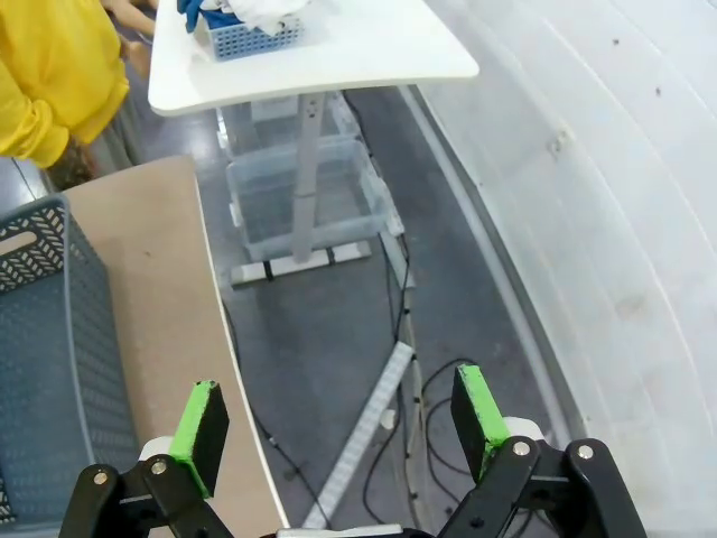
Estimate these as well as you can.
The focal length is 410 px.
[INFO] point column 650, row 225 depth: 830 millimetres
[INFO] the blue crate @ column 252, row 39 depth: 578 millimetres
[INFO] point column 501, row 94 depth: 1262 millimetres
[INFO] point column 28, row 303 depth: 380 millimetres
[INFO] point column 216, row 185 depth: 1529 millimetres
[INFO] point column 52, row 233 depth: 344 millimetres
